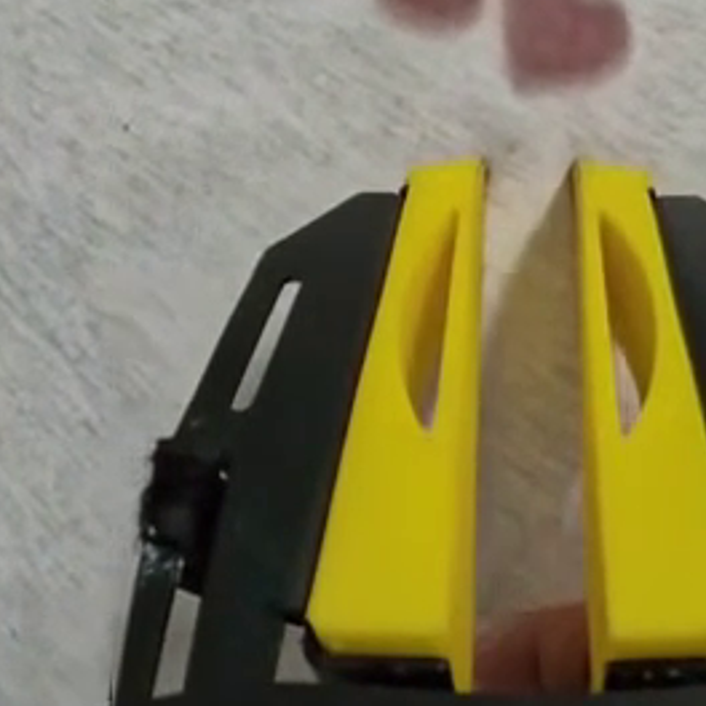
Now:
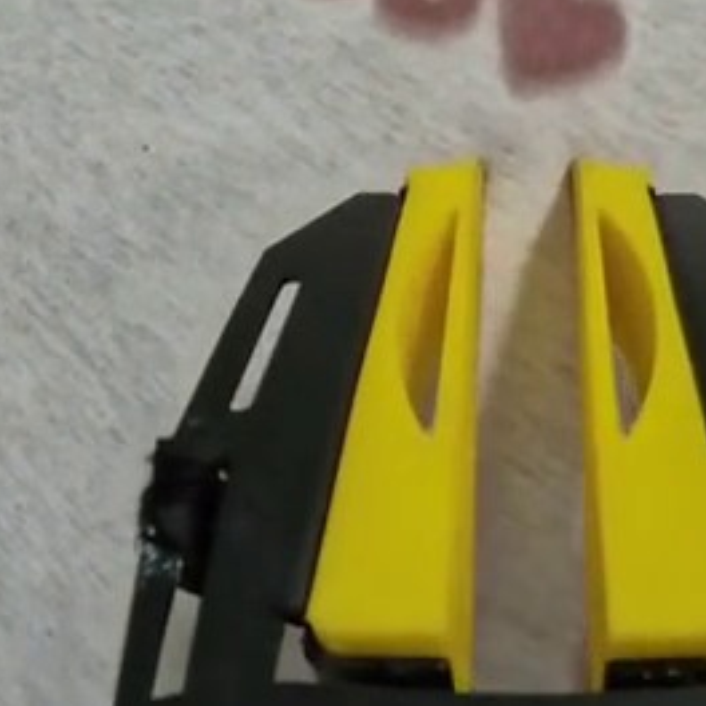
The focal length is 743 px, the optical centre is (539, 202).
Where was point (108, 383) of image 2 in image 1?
[81, 374]
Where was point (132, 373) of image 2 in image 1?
[108, 363]
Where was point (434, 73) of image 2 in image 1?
[435, 65]
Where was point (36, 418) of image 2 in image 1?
[2, 407]
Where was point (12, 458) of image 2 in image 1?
out of view
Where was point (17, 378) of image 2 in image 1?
out of view
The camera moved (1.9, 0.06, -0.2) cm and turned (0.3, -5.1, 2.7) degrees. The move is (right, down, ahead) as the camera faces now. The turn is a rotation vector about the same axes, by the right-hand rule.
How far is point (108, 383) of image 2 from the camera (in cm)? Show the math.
Same point in image 1: (81, 374)
Lens distortion: too large to triangulate
Depth ≈ 20.0 cm
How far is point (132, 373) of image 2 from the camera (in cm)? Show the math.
Same point in image 1: (108, 363)
Lens distortion: too large to triangulate
Depth ≈ 20.1 cm
